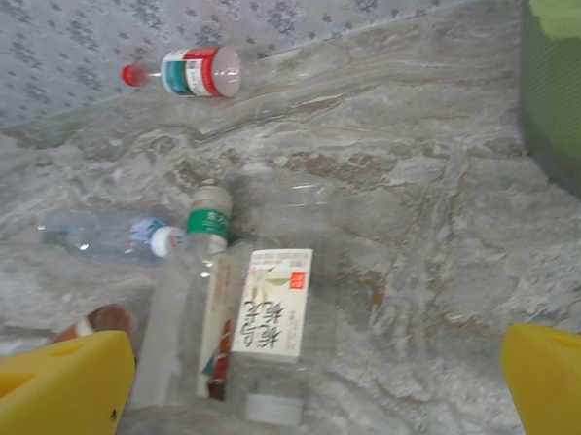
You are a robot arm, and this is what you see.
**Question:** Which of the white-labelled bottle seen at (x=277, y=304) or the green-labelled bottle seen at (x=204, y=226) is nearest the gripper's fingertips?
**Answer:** white-labelled bottle

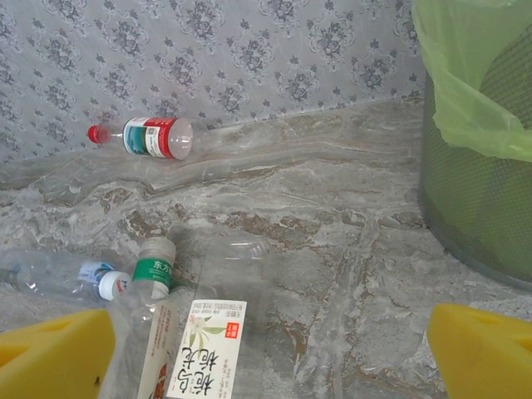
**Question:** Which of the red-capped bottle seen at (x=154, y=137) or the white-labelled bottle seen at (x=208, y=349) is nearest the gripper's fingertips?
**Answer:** white-labelled bottle

